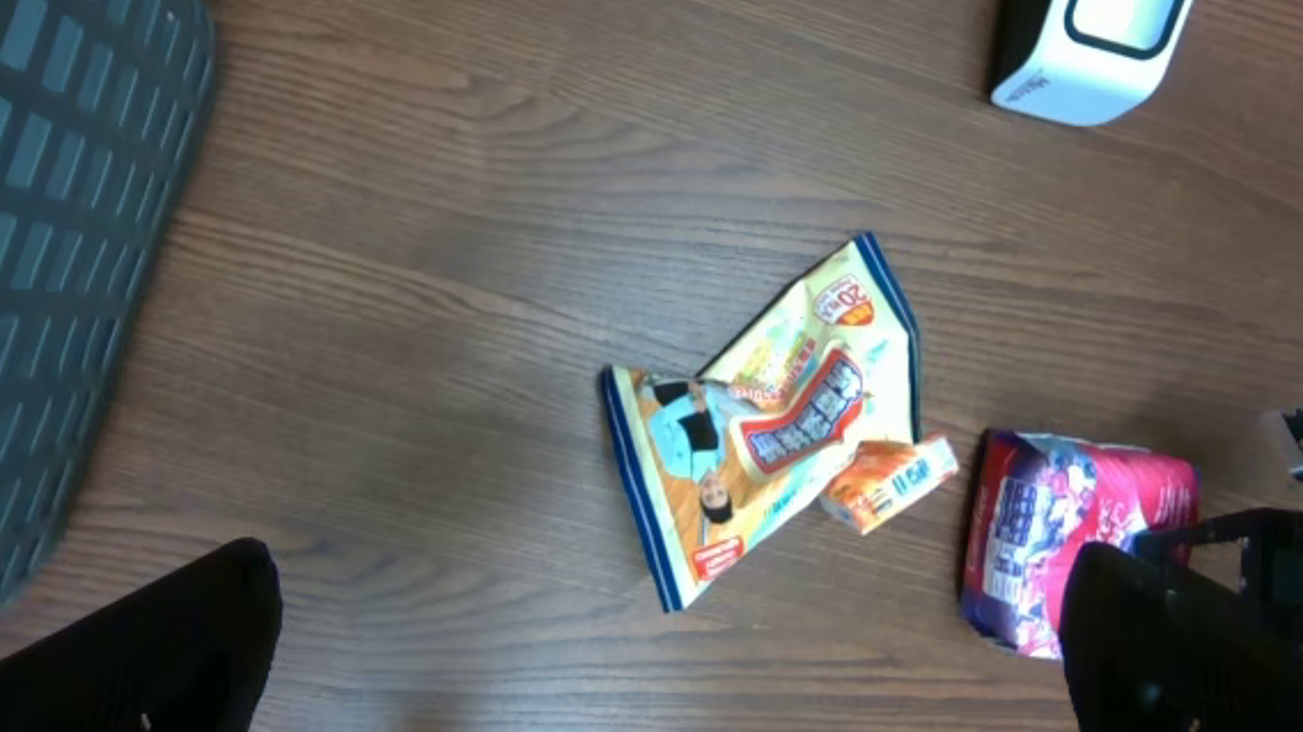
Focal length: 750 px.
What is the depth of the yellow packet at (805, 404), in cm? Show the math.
Real span ≈ 19.8 cm
Edges: (629, 497), (919, 344)
Apparent span = √((919 − 629)² + (497 − 344)²) = 328 px
Depth = focal length × real span ÷ apparent span = 750 × 19.8 ÷ 328 = 45.3 cm
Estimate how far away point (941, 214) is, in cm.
49.7
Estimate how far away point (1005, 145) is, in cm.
50.7
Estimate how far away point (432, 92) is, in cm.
44.4
